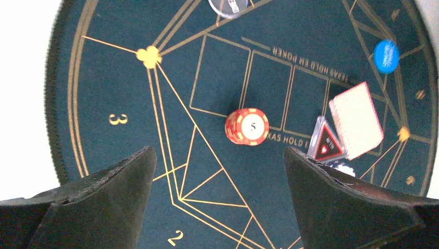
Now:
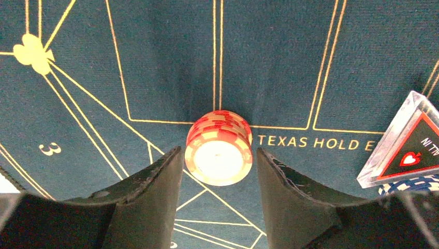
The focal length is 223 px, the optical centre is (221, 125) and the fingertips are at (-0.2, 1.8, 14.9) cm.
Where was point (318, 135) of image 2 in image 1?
[285, 134]
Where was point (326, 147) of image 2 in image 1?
[289, 142]
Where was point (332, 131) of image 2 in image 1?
[291, 133]
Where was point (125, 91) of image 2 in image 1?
[194, 89]
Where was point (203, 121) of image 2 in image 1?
[233, 116]
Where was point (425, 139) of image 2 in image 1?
[327, 139]
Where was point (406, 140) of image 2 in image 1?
[321, 139]
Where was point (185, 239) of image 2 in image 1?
[193, 225]
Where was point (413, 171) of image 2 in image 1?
[327, 157]
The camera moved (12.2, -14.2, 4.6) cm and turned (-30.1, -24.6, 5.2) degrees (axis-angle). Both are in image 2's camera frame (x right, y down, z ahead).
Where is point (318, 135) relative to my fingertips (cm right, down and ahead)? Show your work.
In image 1: (285, 134)
Lens distortion: small
With the camera's turn undone = (285, 134) rotated by (30.1, 24.6, -5.2) degrees = (432, -27)
Parallax in y = -27 - 135 = -162 px
Pixels from centre = -27 - 125 = -152 px
Depth = (focal length * move down - pixels from centre * move ahead) / parallax = (223 * (-14.2) - (-152) * 4.6) / (-162) = (-3166.6 - (-699.2)) / (-162) = -2467.4 / (-162) = 15.2 cm
Right of the camera = (x - centre x) * depth / focal length = (318 - 221) * 15.2 / 223 = 6.6 cm
Down from the camera = (y - centre y) * depth / focal length = (135 - 125) * 15.2 / 223 = 0.7 cm
Offset = (right, down, depth) - fingertips = (6.6, 0.7, 15.2) - (-0.2, 1.8, 14.9) = (6.8, -1.1, 0.3) cm
Would closing now pinch that exact spot? no
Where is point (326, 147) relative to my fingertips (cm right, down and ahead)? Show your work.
In image 1: (289, 142)
Lens distortion: small
With the camera's turn undone = (289, 142) rotated by (30.1, 24.6, -5.2) degrees = (437, -15)
Parallax in y = -15 - 147 = -162 px
Pixels from centre = -15 - 125 = -140 px
Depth = (focal length * move down - pixels from centre * move ahead) / parallax = (223 * (-14.2) - (-140) * 4.6) / (-162) = (-3166.6 - (-644)) / (-162) = -2522.6 / (-162) = 15.6 cm
Right of the camera = (x - centre x) * depth / focal length = (326 - 221) * 15.6 / 223 = 7.3 cm
Down from the camera = (y - centre y) * depth / focal length = (147 - 125) * 15.6 / 223 = 1.5 cm
Offset = (right, down, depth) - fingertips = (7.3, 1.5, 15.6) - (-0.2, 1.8, 14.9) = (7.5, -0.3, 0.7) cm
Would closing now pinch that exact spot? no
